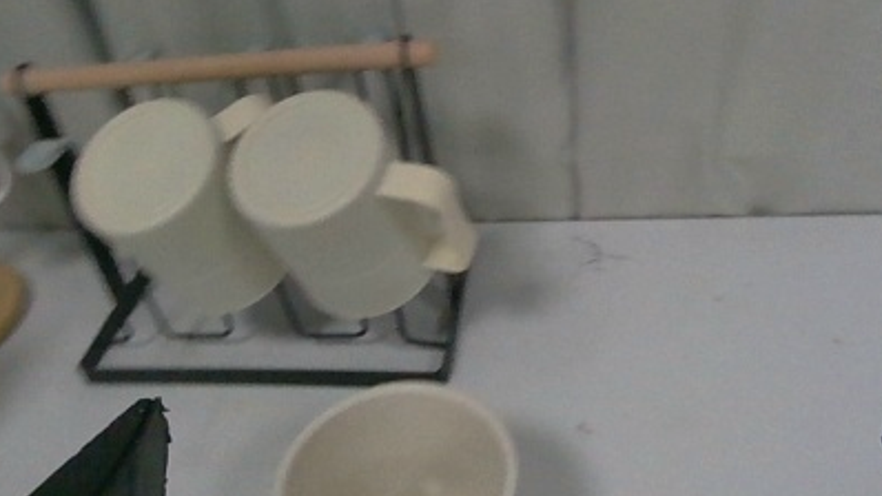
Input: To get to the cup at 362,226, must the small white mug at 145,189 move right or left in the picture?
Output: Right.
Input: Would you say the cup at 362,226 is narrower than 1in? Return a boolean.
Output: False
